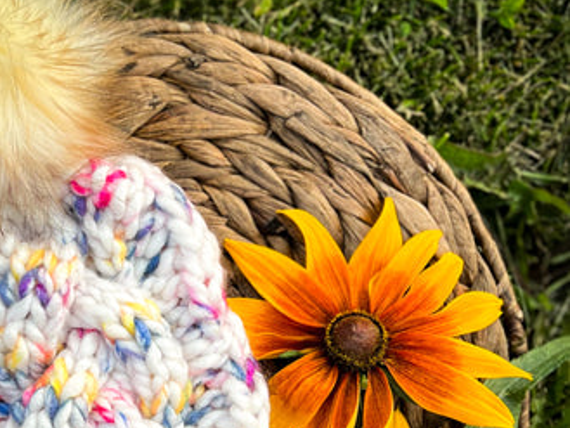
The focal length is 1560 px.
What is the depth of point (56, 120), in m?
0.54
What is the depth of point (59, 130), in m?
0.54
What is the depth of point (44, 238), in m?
0.56
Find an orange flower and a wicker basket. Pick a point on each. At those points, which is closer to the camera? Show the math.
Orange flower: pixel (364, 338), depth ≈ 58.0 cm
Wicker basket: pixel (238, 188), depth ≈ 64.1 cm
Depths: 58.0 < 64.1
Answer: orange flower
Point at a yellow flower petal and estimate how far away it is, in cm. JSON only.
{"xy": [458, 356], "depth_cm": 58.7}
